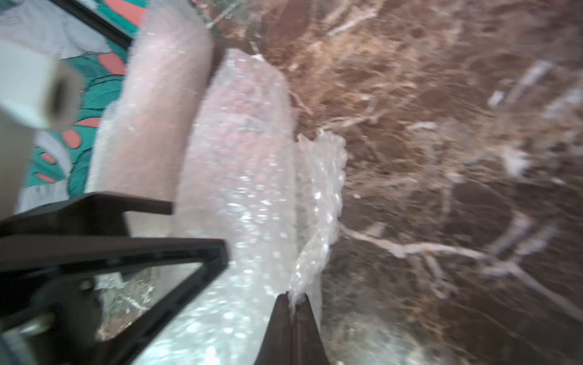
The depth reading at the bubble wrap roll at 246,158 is fourteen centimetres.
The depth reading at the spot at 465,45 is thirteen centimetres.
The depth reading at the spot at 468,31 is thirteen centimetres.
